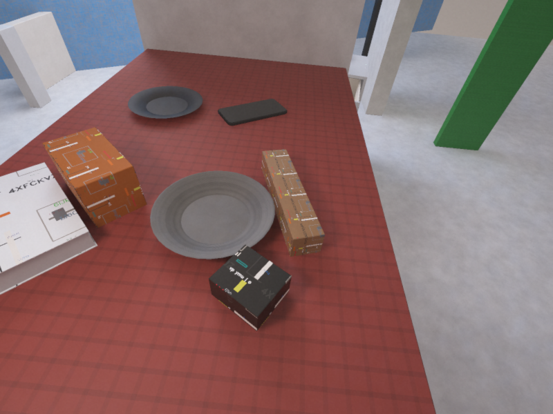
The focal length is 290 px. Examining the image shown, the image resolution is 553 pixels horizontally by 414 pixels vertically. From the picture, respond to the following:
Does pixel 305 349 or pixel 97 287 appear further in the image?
pixel 97 287

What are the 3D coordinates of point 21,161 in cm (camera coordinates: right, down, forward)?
(-44.4, -7.9, 49.9)

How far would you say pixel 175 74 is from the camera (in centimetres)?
80.4

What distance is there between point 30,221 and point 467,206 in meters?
1.796

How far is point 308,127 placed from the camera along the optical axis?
648mm

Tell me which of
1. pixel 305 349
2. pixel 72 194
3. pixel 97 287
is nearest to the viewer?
pixel 305 349

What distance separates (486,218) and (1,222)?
1.836m

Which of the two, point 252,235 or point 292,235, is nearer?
point 292,235

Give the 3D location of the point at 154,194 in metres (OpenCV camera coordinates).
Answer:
(-0.197, -0.020, 0.463)

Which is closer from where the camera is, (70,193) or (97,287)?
(97,287)

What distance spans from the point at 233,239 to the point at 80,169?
0.730 feet

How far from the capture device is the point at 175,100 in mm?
688

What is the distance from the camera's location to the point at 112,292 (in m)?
0.343

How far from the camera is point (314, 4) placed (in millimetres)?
819

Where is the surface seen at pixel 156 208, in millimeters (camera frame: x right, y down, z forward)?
(-173, 2, 413)

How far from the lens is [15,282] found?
33.8 cm

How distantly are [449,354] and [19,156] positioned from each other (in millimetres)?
1315

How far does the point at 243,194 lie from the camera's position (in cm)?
46.4

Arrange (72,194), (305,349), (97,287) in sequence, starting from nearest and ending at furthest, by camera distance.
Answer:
(305,349) → (97,287) → (72,194)

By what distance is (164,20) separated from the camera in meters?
0.877

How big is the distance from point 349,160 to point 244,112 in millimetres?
268

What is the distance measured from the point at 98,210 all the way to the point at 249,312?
25.8 cm

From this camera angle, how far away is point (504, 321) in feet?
3.598
